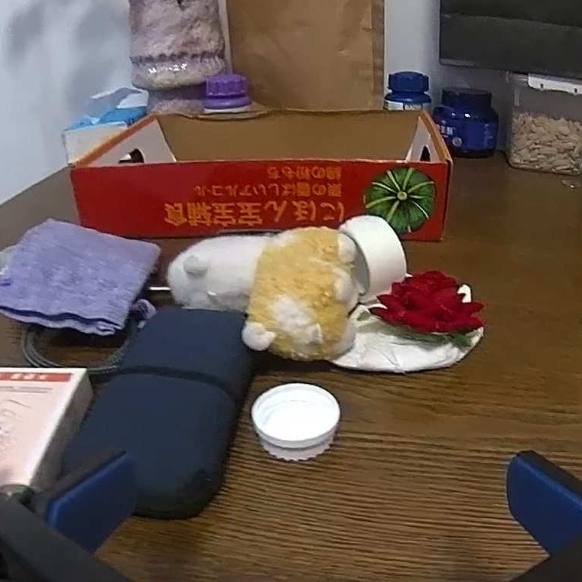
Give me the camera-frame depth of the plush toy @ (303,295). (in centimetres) The plush toy @ (303,295) sits about 28.5 cm away.
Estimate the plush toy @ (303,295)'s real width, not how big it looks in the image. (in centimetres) Around 5.6 cm across.
